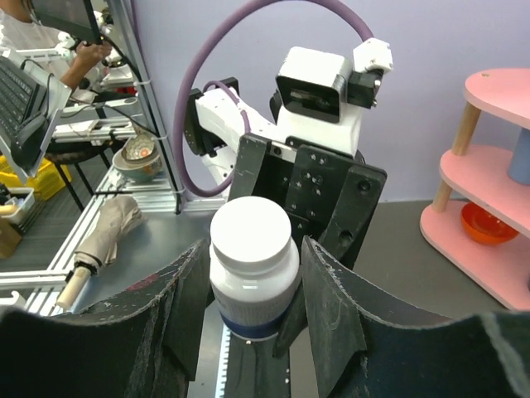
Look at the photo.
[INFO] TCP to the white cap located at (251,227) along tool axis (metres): 0.011
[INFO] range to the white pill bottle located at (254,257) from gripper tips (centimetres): 0.6
